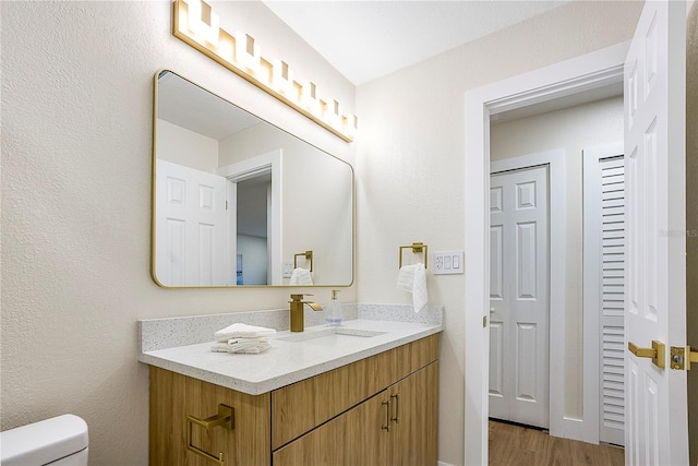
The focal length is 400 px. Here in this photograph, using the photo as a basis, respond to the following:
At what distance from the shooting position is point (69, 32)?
120 cm

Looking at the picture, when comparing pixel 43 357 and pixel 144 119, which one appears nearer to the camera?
pixel 43 357

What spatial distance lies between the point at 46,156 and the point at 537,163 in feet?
9.04

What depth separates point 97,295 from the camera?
1224 mm

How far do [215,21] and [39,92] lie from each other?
0.72 m

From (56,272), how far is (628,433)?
204 centimetres

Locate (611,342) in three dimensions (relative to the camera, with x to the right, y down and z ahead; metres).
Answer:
(1.61, 0.67, 2.49)

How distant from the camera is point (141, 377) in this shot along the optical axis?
1323 millimetres

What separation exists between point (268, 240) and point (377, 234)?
0.76 m

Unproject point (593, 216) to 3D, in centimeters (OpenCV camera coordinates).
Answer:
(156, -10, 258)

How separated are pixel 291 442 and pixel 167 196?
919 mm

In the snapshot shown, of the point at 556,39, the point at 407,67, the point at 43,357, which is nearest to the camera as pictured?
the point at 43,357

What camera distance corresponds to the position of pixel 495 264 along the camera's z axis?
299 cm

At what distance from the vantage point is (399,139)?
7.68 feet

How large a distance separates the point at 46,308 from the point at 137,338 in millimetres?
288

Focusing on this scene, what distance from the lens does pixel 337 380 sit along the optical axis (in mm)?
1299

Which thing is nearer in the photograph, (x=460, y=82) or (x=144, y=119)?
(x=144, y=119)

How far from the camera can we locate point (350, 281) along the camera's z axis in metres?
2.39

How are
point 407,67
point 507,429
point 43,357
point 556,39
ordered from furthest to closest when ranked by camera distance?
point 507,429
point 407,67
point 556,39
point 43,357

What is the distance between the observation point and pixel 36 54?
3.70 feet

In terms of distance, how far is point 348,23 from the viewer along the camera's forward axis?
6.54ft

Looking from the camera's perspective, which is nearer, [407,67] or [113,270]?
[113,270]

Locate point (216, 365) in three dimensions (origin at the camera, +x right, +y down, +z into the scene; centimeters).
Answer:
(-38, 38, 117)
